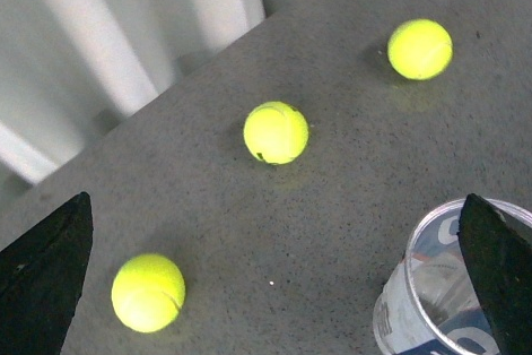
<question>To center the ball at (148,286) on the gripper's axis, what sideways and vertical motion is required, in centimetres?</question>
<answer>left 8.1, then down 26.0</answer>
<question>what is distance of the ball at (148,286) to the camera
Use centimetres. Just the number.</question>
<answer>39.9</answer>
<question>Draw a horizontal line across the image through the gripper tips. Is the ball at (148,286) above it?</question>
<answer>no</answer>
